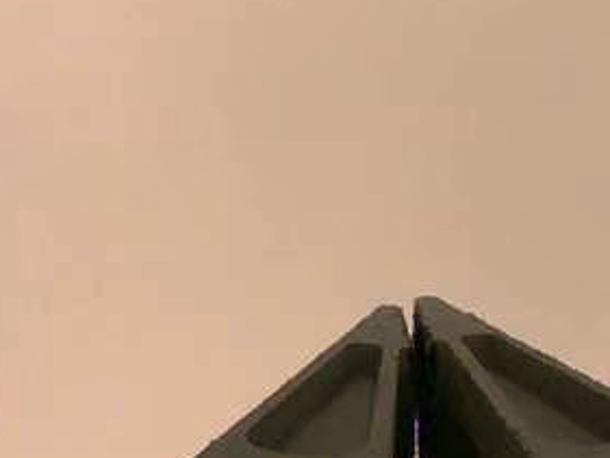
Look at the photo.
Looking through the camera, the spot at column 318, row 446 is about 92 millimetres away.
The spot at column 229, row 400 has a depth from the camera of 691 millimetres.
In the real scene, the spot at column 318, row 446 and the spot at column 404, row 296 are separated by 562 millimetres, point to point.
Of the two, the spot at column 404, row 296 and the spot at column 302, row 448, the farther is the spot at column 404, row 296.
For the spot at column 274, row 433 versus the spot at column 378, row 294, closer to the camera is the spot at column 274, row 433.
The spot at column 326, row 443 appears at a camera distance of 93 millimetres.
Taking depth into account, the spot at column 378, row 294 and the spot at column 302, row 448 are 562 millimetres apart.
